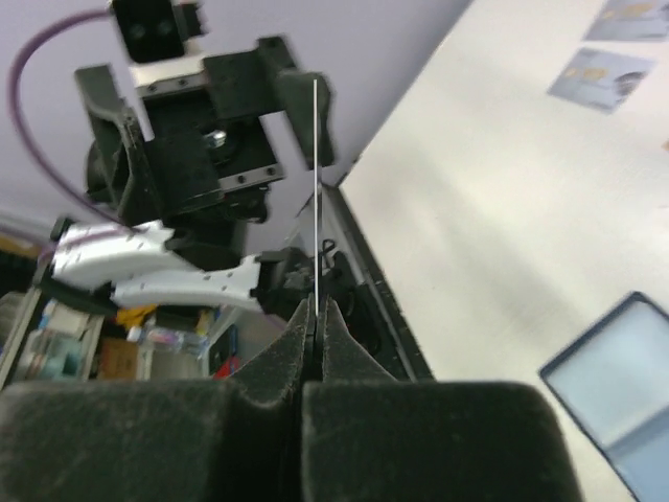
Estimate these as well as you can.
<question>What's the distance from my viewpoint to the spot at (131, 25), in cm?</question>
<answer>26.2 cm from the camera.</answer>
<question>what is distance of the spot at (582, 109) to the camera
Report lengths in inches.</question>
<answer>Roughly 15.6 in from the viewpoint.</answer>
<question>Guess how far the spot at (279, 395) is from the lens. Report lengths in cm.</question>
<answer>Looks like 6.5 cm.</answer>
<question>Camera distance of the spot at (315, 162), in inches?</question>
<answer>Estimated at 9.6 in.</answer>
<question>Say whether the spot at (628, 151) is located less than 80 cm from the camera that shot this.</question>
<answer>yes</answer>
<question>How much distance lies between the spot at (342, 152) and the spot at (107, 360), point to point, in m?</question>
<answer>Roughly 2.121 m in a straight line.</answer>
